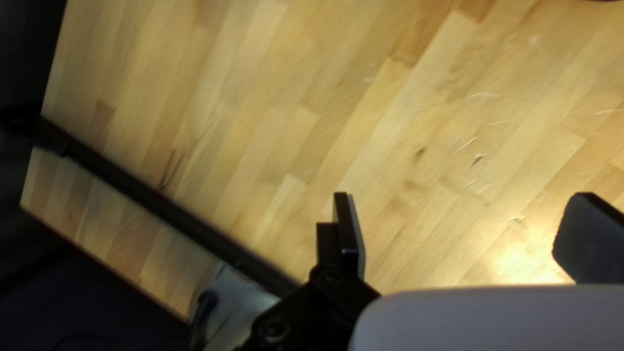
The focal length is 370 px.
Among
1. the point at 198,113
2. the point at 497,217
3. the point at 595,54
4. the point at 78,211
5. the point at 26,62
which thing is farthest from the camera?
the point at 26,62

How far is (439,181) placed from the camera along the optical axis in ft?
1.284

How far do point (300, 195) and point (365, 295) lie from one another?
335mm

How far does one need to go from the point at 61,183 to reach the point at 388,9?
1.576ft

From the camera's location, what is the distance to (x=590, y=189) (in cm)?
36.0

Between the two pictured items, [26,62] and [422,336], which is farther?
[26,62]

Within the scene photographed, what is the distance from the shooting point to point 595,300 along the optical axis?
0.078 metres

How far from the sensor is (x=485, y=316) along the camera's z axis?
0.075 m

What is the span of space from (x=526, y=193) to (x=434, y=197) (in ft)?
0.282

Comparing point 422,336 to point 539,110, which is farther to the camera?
point 539,110

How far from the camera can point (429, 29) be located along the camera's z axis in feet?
1.161

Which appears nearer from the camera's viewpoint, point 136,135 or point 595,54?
point 595,54

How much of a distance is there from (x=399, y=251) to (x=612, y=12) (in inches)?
11.35

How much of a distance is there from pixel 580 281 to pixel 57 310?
95.2 centimetres

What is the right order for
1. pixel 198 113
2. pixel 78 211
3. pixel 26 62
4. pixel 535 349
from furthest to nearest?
1. pixel 26 62
2. pixel 78 211
3. pixel 198 113
4. pixel 535 349

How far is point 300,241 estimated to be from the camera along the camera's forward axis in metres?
0.448

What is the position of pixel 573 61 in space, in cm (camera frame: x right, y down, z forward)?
(23.0, -10.0, 33.6)

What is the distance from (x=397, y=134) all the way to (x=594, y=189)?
189mm

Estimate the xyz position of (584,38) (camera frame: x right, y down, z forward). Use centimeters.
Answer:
(23.4, -11.8, 32.9)

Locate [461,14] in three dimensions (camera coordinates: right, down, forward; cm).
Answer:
(13.6, -14.6, 34.5)

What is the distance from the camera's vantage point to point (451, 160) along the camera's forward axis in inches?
15.05

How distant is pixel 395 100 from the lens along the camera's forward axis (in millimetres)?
379

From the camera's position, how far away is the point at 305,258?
45.3 centimetres
